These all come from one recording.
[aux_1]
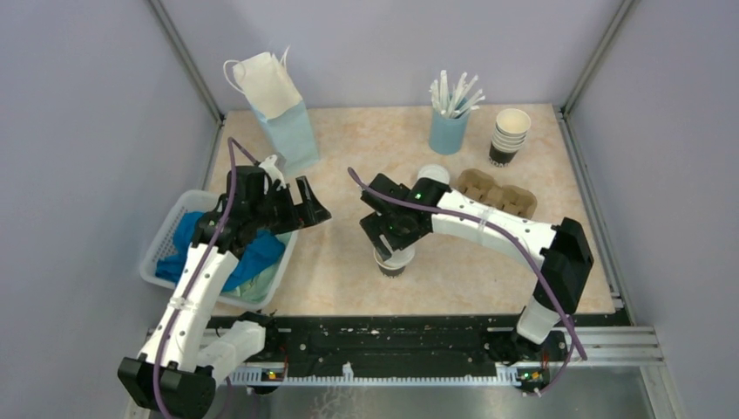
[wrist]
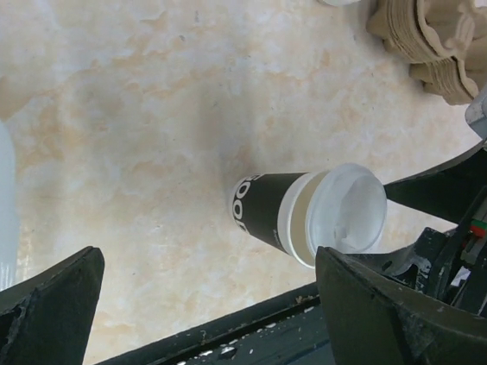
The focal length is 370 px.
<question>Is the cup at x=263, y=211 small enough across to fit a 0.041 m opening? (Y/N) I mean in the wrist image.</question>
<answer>N</answer>
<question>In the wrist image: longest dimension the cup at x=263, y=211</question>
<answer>0.137 m</answer>
